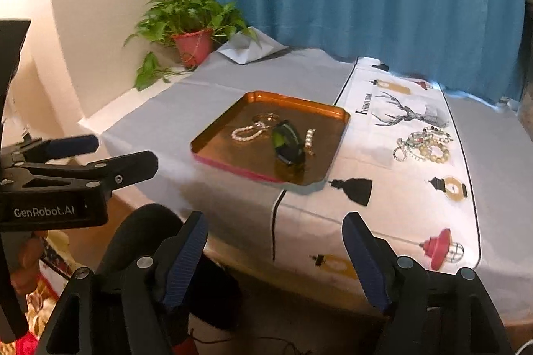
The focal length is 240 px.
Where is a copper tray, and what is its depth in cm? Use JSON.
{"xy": [252, 159], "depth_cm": 40.3}
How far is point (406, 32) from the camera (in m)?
0.583
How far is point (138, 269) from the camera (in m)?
0.071
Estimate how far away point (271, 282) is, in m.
0.658
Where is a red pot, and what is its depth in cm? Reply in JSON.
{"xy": [195, 45], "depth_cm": 70.8}
